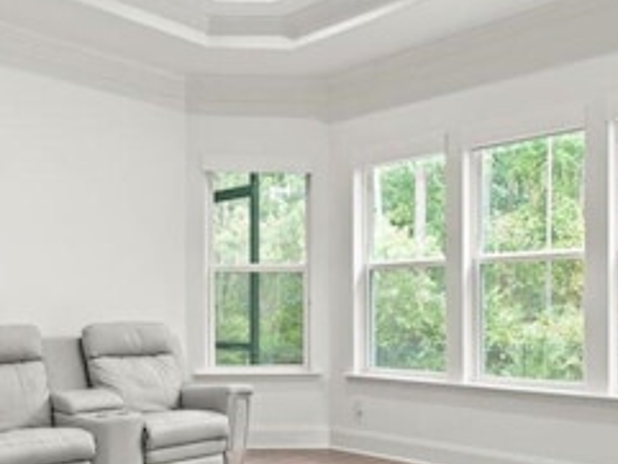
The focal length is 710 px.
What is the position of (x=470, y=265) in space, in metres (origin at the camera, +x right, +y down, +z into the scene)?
(1.13, 0.24, 4.83)

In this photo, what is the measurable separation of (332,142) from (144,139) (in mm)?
1451

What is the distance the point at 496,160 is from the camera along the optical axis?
4.81 metres

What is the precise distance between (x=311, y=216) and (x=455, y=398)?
6.17 feet

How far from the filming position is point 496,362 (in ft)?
15.3

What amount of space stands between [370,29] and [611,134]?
171cm

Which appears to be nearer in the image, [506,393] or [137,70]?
[506,393]

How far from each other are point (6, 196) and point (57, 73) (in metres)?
0.97

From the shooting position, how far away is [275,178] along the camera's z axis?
5.85 meters

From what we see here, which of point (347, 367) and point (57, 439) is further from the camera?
point (347, 367)

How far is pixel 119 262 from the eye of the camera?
5.34 meters

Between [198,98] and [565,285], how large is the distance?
3204 mm

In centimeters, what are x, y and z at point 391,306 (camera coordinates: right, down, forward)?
(64, 58, 536)

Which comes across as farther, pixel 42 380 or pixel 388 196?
pixel 388 196

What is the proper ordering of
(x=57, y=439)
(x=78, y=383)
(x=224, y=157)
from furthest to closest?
(x=224, y=157), (x=78, y=383), (x=57, y=439)

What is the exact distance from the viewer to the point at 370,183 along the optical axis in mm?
5597

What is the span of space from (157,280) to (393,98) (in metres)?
2.27

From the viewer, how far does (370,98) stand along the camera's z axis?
553 centimetres

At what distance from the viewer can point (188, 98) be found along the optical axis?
229 inches

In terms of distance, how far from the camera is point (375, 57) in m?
5.39

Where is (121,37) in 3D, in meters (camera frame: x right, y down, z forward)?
(-1.26, -1.31, 5.07)

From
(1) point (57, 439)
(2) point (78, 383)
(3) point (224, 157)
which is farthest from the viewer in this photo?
(3) point (224, 157)

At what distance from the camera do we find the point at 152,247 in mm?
5530
